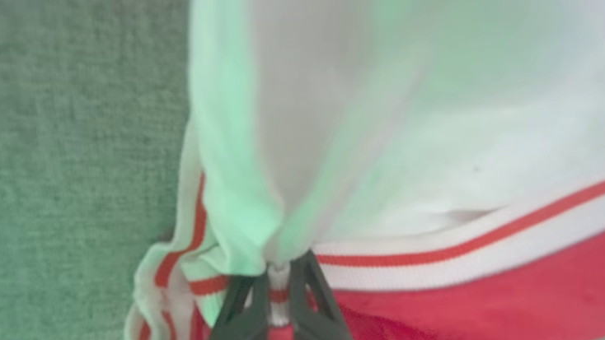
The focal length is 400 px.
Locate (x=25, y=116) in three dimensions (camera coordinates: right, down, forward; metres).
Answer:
(-0.045, -0.009, 0.065)

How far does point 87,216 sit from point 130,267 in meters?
0.015

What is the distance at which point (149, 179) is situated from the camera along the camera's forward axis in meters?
0.075

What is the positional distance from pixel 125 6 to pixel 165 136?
0.021m

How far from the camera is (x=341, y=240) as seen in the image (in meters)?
0.098

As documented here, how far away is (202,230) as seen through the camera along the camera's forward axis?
8.2 cm

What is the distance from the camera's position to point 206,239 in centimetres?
8.4

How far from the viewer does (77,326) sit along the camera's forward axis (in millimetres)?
83

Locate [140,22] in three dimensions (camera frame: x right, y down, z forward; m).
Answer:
(-0.025, -0.023, 0.065)

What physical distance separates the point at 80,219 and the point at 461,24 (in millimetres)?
80

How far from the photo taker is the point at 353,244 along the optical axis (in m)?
0.100

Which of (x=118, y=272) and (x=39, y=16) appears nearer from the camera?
(x=39, y=16)

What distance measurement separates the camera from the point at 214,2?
0.065 meters

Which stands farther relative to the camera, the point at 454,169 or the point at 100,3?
the point at 454,169

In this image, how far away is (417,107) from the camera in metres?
0.084

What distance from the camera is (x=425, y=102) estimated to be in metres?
0.084

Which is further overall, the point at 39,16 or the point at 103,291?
the point at 103,291

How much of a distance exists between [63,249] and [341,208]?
0.058 meters

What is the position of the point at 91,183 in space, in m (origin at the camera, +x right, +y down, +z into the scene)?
(-0.038, 0.003, 0.072)

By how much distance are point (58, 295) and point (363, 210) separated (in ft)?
0.225
